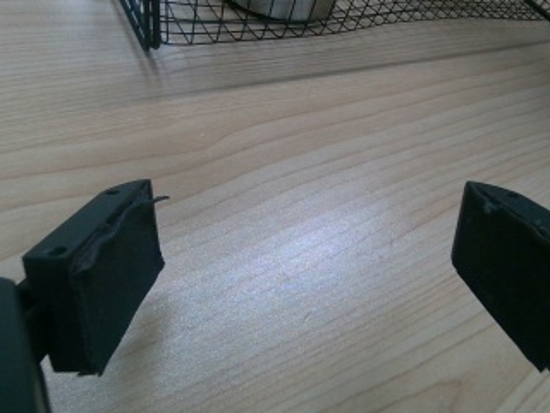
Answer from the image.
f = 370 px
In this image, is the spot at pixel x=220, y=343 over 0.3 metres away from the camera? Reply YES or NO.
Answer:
NO
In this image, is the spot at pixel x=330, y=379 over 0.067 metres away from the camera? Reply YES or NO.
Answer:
YES
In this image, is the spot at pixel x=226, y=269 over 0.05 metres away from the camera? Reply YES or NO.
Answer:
YES
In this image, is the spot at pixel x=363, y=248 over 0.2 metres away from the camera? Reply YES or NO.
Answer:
NO
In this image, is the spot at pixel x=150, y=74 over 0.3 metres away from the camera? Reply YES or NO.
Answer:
NO
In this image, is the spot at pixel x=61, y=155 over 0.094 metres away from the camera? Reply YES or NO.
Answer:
YES
